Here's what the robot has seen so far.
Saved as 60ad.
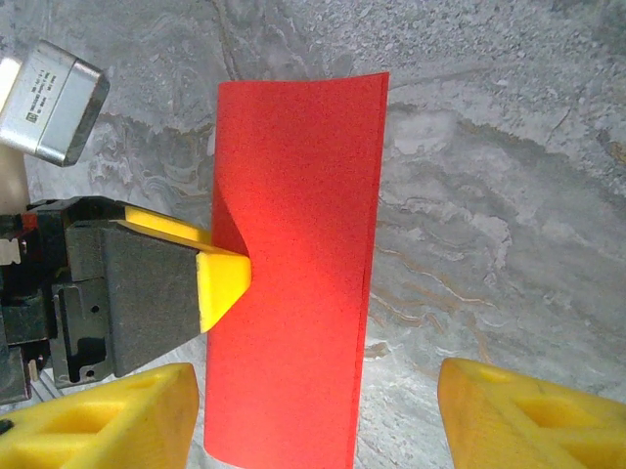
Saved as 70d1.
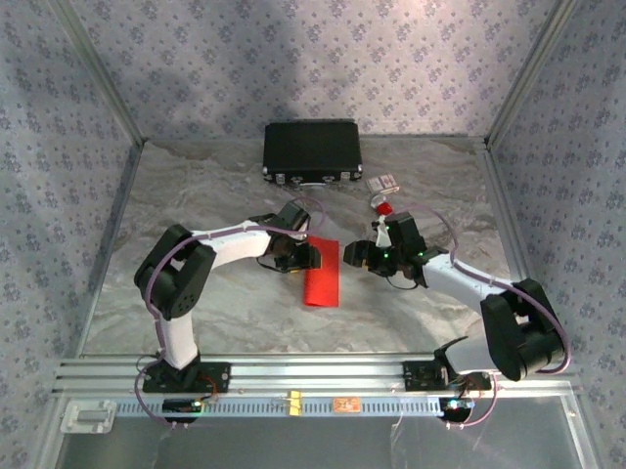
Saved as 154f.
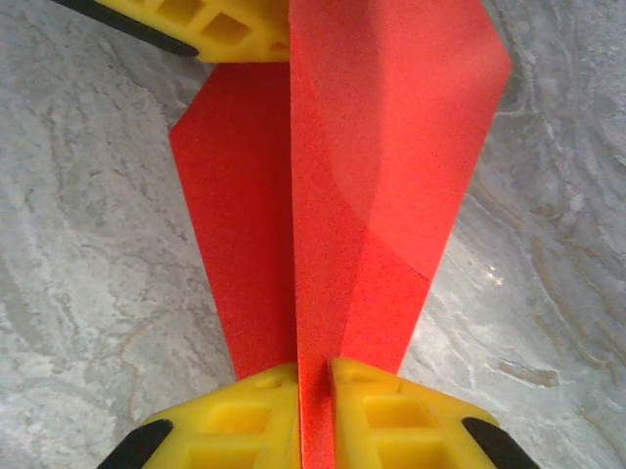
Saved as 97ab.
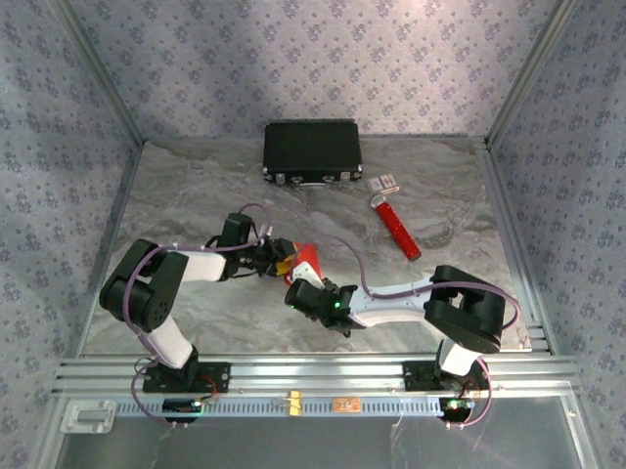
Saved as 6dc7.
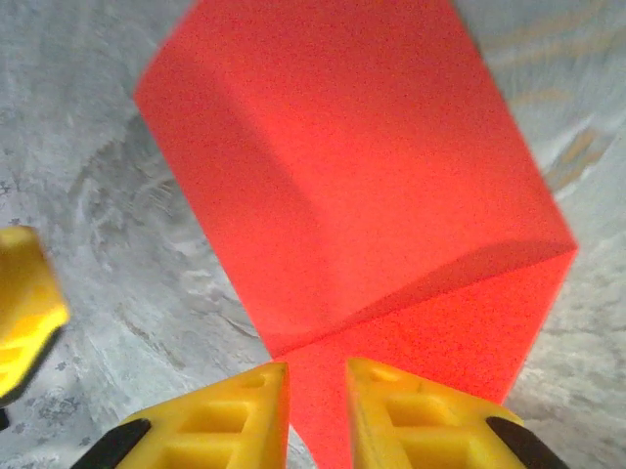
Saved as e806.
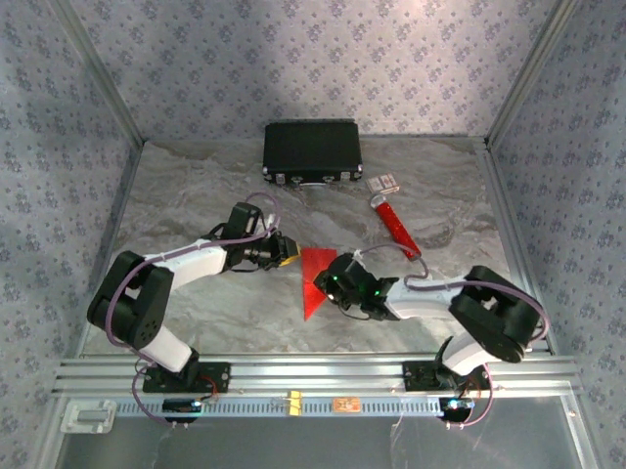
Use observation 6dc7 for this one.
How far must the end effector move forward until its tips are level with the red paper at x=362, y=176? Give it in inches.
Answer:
1.2
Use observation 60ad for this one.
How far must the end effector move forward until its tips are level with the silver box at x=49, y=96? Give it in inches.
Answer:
3.4
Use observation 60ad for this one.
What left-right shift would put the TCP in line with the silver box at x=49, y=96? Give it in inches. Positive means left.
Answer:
+4.0
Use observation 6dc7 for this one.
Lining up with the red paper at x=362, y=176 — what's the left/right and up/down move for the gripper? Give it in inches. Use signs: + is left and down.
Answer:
(-0.5, -1.7)
